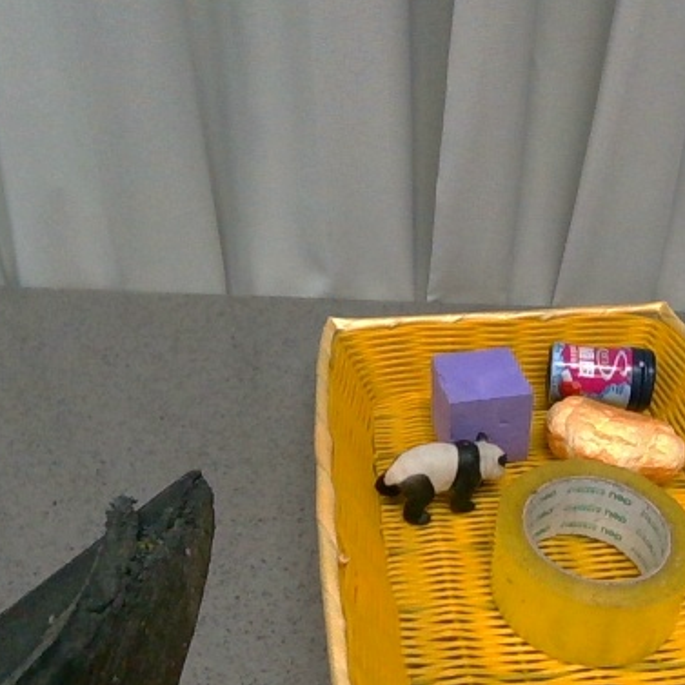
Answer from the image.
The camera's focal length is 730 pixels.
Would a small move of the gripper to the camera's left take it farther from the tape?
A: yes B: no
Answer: A
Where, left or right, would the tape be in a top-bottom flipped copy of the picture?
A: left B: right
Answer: B
